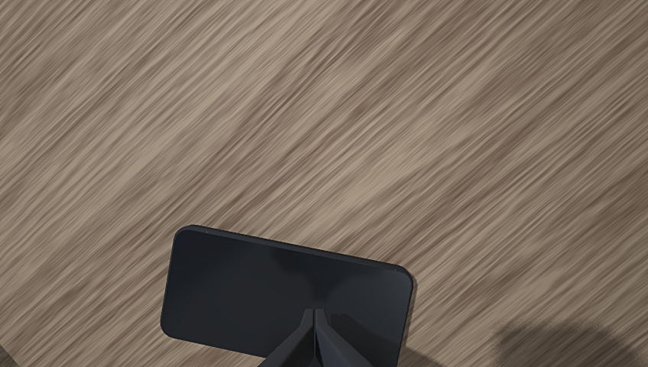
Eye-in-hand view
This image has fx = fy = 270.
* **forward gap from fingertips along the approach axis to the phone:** 2.2 centimetres
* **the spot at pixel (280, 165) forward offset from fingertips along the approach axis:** 2.8 centimetres
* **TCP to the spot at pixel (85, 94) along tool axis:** 3.6 centimetres
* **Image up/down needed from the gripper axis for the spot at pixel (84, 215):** up
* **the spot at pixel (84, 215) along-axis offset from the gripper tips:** 3.9 centimetres
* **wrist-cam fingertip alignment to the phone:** left 2.3 centimetres, up 0.7 centimetres
